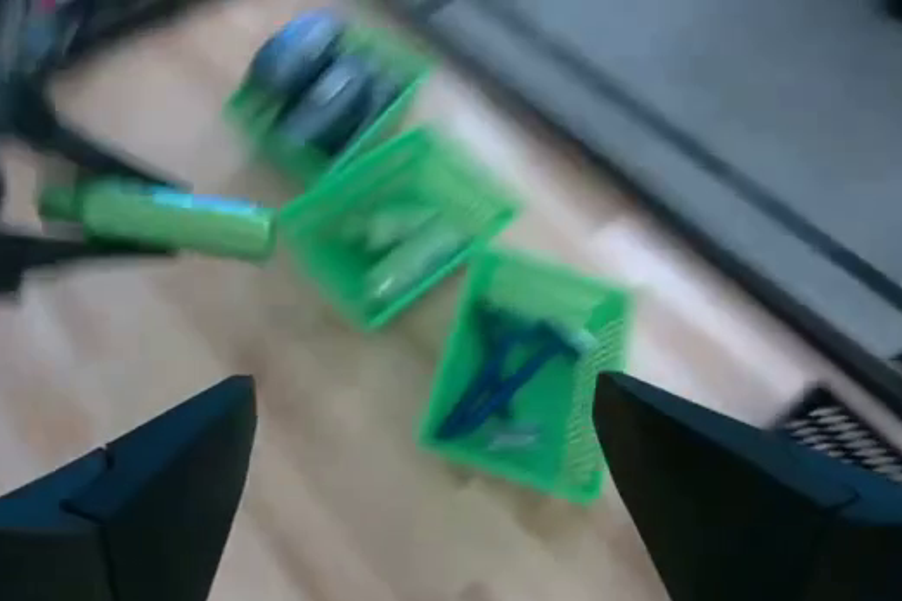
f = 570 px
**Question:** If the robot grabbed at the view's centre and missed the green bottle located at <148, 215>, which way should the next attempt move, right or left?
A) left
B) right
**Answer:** A)

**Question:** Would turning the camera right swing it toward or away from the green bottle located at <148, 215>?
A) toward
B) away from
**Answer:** B)

